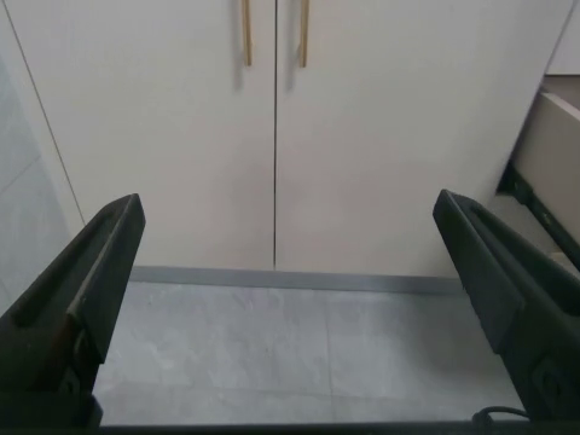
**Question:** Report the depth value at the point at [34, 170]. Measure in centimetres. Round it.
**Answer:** I'd estimate 70 centimetres.

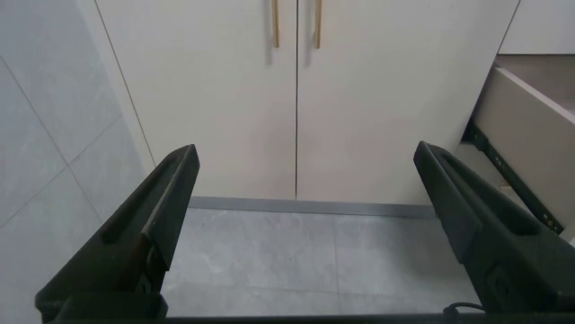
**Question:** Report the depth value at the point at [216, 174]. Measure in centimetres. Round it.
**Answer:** I'd estimate 86 centimetres.

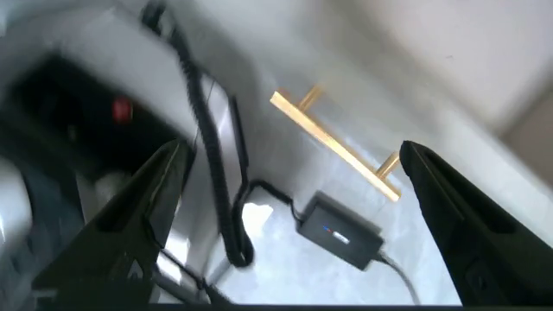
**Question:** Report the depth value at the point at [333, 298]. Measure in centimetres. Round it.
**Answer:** I'd estimate 77 centimetres.

